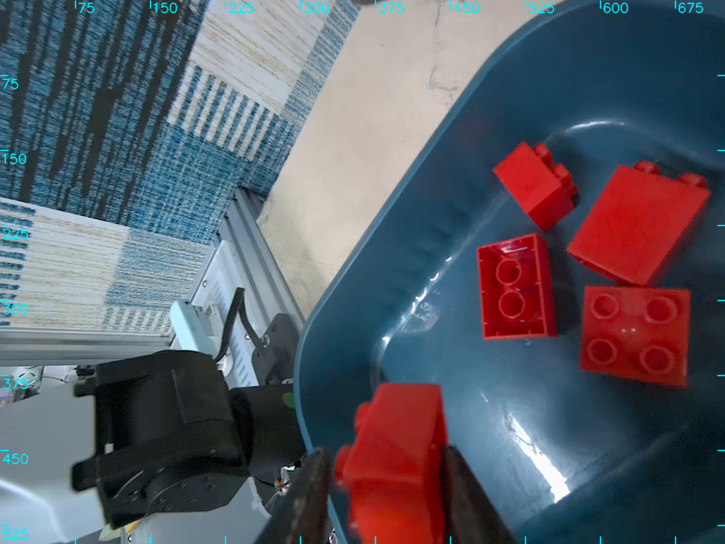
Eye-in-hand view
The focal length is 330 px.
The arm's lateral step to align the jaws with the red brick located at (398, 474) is 0.1 inches to the right.
